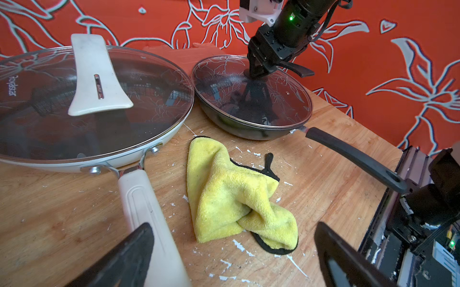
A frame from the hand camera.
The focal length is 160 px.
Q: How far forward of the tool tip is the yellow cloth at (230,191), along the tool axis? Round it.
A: 10 centimeters from the fingertips.
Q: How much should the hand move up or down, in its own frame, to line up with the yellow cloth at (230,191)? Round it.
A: You'd move 7 centimeters down.
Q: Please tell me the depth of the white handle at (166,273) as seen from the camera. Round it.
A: 13 centimeters from the camera.
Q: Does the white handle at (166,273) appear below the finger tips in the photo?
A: Yes.
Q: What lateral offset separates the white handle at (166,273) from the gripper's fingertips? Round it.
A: That's 5 centimeters to the left.
